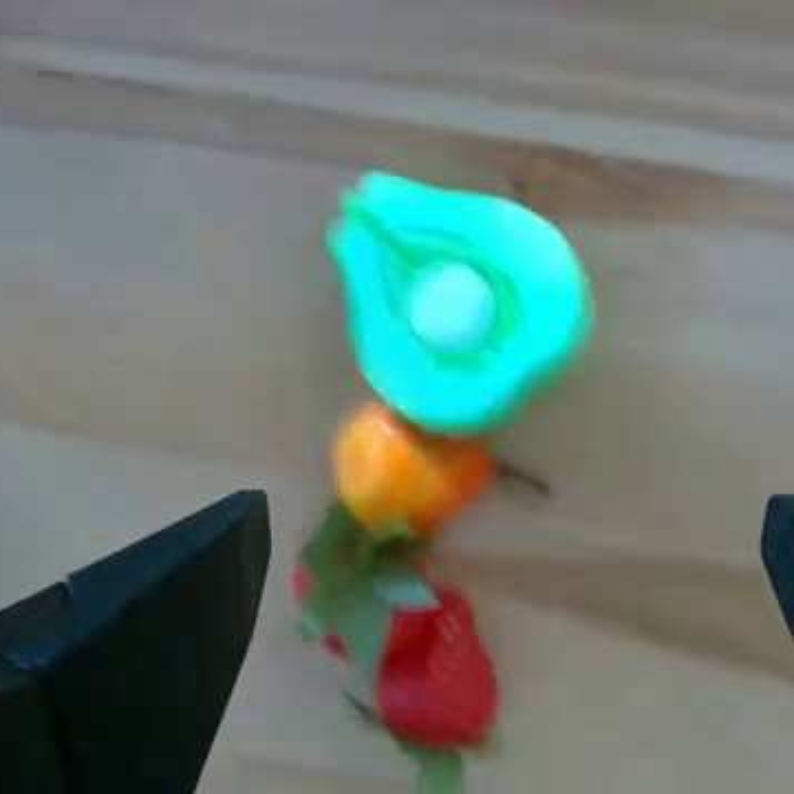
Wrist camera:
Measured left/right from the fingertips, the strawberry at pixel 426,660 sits 15 millimeters left.
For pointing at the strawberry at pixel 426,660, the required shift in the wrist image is down.
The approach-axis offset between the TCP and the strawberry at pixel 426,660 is 42 millimeters.
